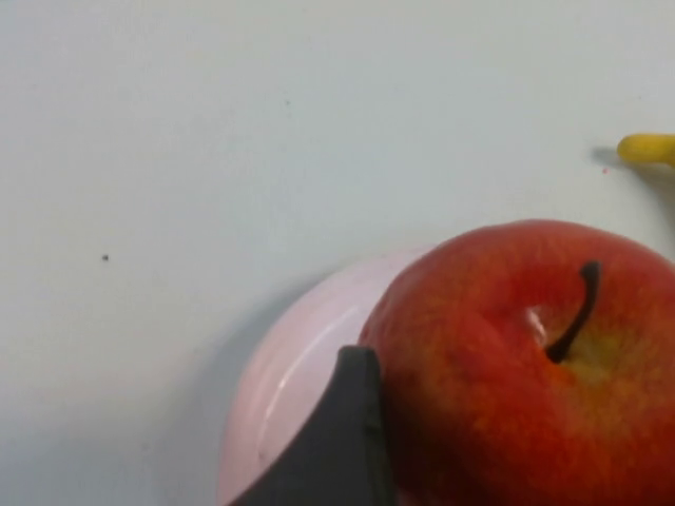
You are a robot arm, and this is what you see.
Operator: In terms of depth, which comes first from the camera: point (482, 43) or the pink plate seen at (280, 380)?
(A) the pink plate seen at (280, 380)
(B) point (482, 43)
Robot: (A)
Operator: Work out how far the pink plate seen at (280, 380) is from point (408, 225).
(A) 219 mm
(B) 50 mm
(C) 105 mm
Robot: (C)
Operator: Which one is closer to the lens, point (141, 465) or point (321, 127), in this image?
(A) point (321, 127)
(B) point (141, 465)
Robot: (B)
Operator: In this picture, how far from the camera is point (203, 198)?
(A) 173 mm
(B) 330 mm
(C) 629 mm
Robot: (B)
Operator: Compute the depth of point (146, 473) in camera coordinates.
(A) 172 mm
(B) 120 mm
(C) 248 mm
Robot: (C)
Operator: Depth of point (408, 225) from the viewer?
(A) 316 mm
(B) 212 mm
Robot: (A)
